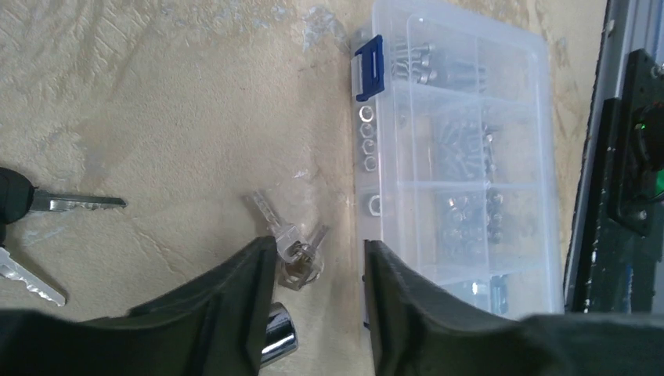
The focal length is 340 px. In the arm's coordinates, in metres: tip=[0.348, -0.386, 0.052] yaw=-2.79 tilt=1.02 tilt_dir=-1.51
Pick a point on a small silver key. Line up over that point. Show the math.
Small silver key: pixel (12, 270)
Going straight down, the gripper lands at: (294, 242)
Offset right in the picture ≈ -0.113 m
Offset up in the picture ≈ -0.010 m
Picture right, in the arm's axes = (cos(yaw), sin(yaw)) = (cos(-2.79), sin(-2.79)) = (-0.939, -0.344)
Picture up, in the arm's axes = (-sin(yaw), cos(yaw)) = (0.344, -0.939)
Move = offset right · picture right + offset up · picture up = -0.113 · (-0.939, -0.344) + (-0.010) · (0.344, -0.939) = (0.103, 0.048) m
Target = tip + move = (0.348, -0.386) + (0.103, 0.048) = (0.451, -0.338) m
Distance to move = √(0.103² + 0.048²) = 0.114 m
Lined up before moving (within 0.02 m)? 0.114 ≥ 0.02, so no
